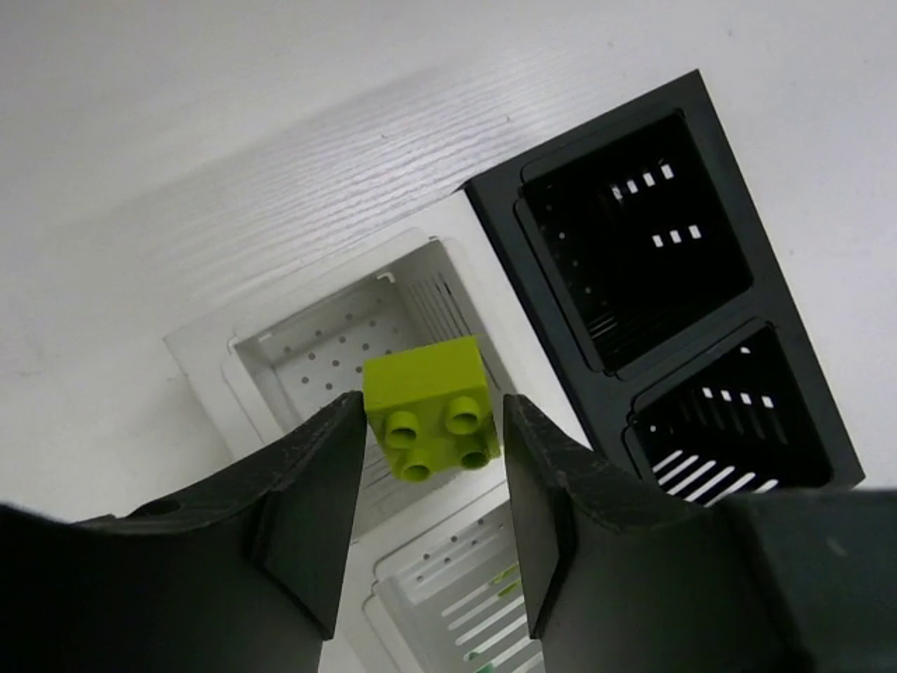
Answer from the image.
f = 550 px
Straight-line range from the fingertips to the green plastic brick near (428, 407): 0.004 m.
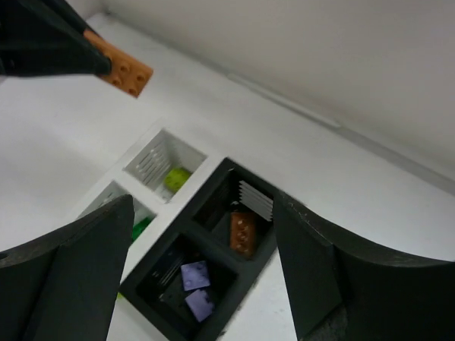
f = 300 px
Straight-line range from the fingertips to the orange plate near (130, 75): 0.169 m.
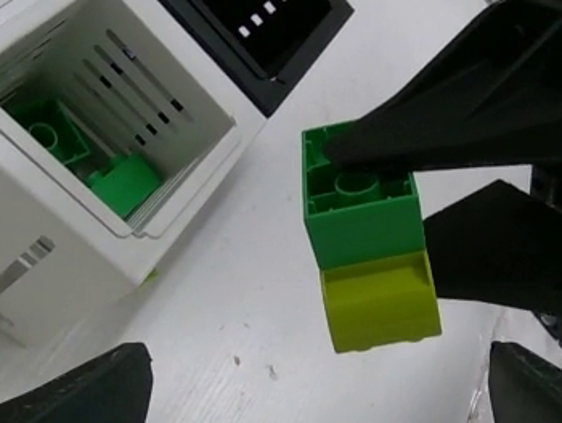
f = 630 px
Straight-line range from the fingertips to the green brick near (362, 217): 0.042 m.
